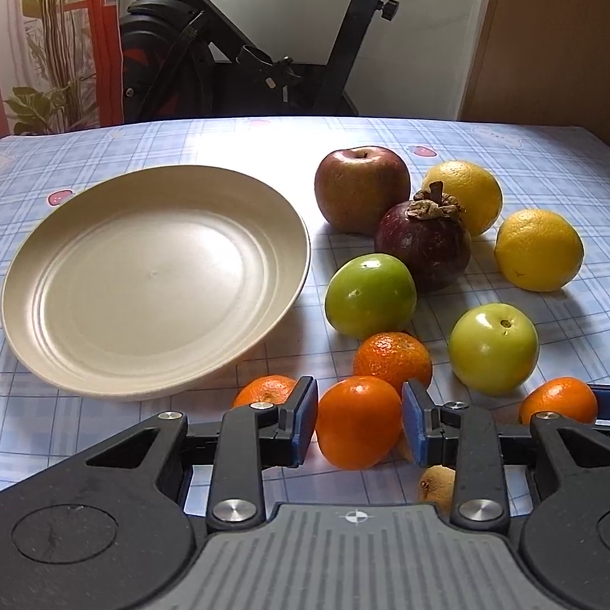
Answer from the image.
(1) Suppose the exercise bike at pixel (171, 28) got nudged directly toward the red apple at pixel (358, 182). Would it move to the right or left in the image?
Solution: right
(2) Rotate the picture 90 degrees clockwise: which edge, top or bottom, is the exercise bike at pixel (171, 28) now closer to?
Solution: top
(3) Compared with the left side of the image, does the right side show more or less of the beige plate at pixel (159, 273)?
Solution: less
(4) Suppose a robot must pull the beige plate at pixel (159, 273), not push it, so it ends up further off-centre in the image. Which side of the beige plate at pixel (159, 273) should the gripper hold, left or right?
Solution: left
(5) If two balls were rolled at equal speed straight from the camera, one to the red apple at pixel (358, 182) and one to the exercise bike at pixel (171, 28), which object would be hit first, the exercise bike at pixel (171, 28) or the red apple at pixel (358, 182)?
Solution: the red apple
